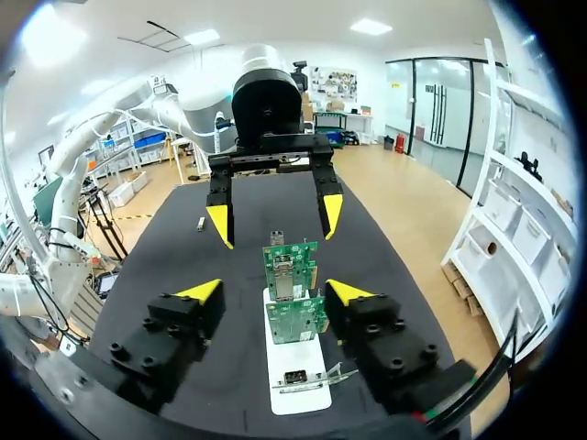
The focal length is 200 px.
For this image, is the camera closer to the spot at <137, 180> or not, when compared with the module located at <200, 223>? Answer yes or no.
No.
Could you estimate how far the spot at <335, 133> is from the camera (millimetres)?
About 3645 millimetres.
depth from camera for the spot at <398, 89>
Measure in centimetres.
About 319.7 centimetres.
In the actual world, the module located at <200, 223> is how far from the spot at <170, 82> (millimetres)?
About 4666 millimetres.
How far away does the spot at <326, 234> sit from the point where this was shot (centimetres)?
About 17.3 centimetres.
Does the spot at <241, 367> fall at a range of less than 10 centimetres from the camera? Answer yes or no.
No.
